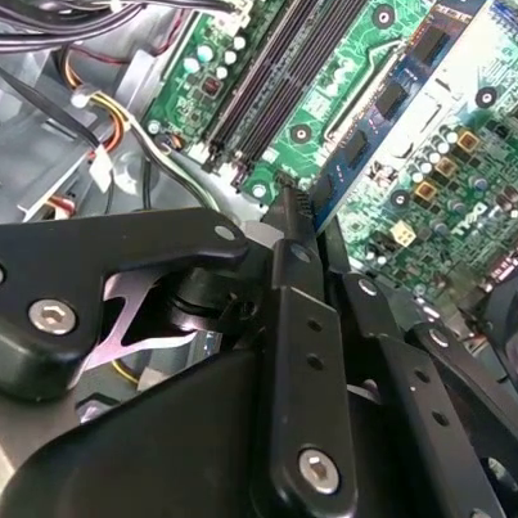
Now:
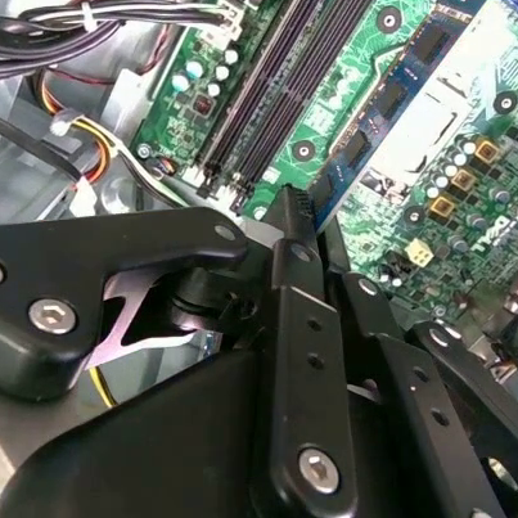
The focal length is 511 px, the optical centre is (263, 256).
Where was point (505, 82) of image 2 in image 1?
[486, 79]
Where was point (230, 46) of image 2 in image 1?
[239, 34]
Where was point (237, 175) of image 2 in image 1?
[239, 153]
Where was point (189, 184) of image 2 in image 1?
[194, 160]
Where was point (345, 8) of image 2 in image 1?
[344, 4]
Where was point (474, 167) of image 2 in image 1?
[456, 156]
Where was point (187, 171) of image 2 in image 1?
[193, 148]
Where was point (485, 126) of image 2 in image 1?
[467, 118]
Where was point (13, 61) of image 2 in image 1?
[46, 34]
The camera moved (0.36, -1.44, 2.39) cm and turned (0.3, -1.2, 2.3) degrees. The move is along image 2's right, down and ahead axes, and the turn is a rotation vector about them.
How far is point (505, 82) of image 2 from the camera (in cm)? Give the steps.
In image 1: (486, 79)
Lens distortion: small
Without the rotation = (486, 79) rotated by (-0.3, 1.2, -2.3) degrees = (491, 71)
Parallax in x = 491 − 505 = -14 px
Pixels from centre = 491 − 263 = 228 px
Depth = (focal length × move right − pixels from centre × move ahead) ÷ parallax = (511 × 0.36 − 228 × 2.39) ÷ (-14) = (183.96 − 544.92) ÷ (-14) = -360.96 ÷ (-14) = 25.8 cm
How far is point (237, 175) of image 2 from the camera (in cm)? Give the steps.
In image 1: (239, 153)
Lens distortion: small
Without the rotation = (239, 153) rotated by (-0.3, 1.2, -2.3) degrees = (246, 157)
Parallax in y = 157 − 175 = -18 px
Pixels from centre = 157 − 256 = -99 px
Depth = (focal length × move down − pixels from centre × move ahead) ÷ parallax = (511 × (-1.44) − (-99) × 2.39) ÷ (-18) = (-735.84 − (-236.61)) ÷ (-18) = -499.23 ÷ (-18) = 27.7 cm
